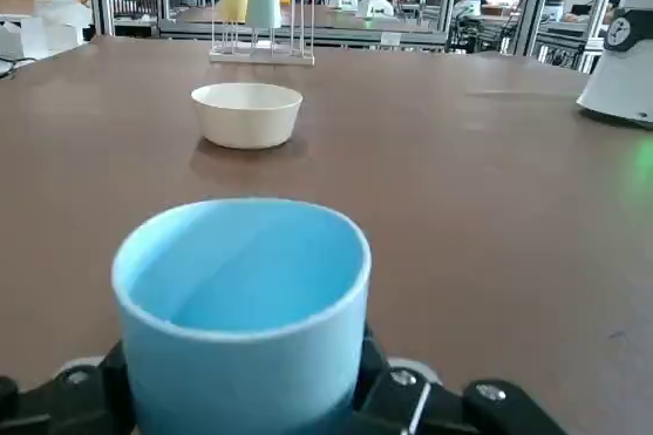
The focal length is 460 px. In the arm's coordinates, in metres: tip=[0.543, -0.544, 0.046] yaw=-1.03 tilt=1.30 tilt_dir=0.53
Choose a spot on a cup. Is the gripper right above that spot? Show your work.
Cup: at (244, 315)
Spot straight below the gripper: (254, 426)
Offset right in the image ≈ -0.005 m
Offset up in the image ≈ 0.008 m
Image right, in the arm's axes = (cos(yaw), sin(yaw)) = (cos(-1.03), sin(-1.03)) = (0.515, -0.857)
Image up, in the arm's axes = (-sin(yaw), cos(yaw)) = (0.857, 0.515)
Move = offset right · image right + offset up · image up = -0.005 · (0.515, -0.857) + 0.008 · (0.857, 0.515) = (0.004, 0.008) m
Target = tip + move = (0.543, -0.544) + (0.004, 0.008) = (0.547, -0.536) m
Distance to move = √(0.004² + 0.008²) = 0.009 m
Lined up (within 0.02 m)? 0.009 < 0.02, so yes
